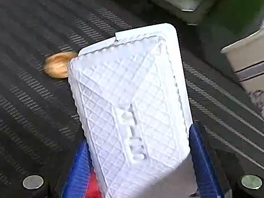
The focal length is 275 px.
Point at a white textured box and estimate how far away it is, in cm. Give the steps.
Position in the image: (135, 113)
Opposite edges: (83, 128), (190, 109)
Span in the image = sqrt((190 - 83)^2 + (128 - 109)^2) = 109 px
Real span ≈ 4.2 cm
Depth = focal length * real span / span in the image = 275 * 4.2 / 109 = 10.6 cm
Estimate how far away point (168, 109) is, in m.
0.101
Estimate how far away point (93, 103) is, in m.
0.100
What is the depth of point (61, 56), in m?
0.301
